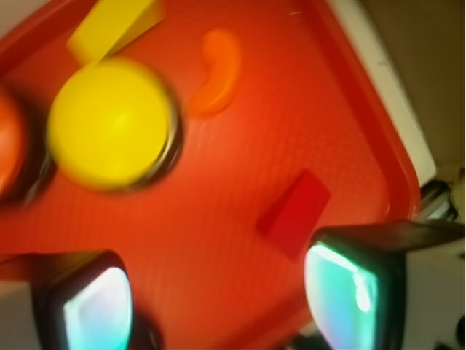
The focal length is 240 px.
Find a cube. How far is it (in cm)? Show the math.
Position in the image: (295, 212)
Edges: (272, 244), (321, 183)
Apparent size = √((321 - 272)² + (244 - 183)²) = 78 px
Actual size ≈ 6.1 cm
Distance from the camera = focal length · actual size / apparent size = 240 · 6.1 / 78 = 18.8 cm
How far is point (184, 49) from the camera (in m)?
0.176
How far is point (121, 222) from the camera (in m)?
0.177
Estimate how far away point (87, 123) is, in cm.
14.1
